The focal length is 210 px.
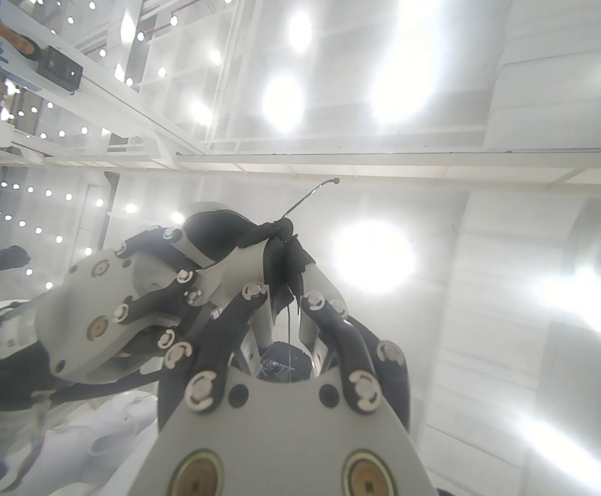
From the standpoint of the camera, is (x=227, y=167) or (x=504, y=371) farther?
(x=227, y=167)

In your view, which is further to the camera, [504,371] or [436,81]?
[436,81]

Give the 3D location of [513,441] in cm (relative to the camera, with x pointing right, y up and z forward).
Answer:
(259.7, -225.5, 241.5)

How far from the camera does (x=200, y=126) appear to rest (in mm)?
4702

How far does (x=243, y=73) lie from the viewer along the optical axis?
4086mm

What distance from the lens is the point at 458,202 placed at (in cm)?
296.5

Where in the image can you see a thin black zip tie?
[304, 199]

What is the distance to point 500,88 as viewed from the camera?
8.624ft

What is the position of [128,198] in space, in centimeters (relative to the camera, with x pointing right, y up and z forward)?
(-432.2, 128.9, 562.7)

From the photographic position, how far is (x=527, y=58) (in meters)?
2.508

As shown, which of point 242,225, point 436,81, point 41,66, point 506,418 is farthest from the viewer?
point 41,66

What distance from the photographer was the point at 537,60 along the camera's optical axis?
2467mm

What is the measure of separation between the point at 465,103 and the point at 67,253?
29.454ft

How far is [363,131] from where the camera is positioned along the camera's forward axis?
3.264 meters

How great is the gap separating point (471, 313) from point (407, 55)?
3.730 metres

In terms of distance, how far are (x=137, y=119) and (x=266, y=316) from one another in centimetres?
615.3

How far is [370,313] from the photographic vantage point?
10.734 ft

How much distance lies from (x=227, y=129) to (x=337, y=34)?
2.519 m
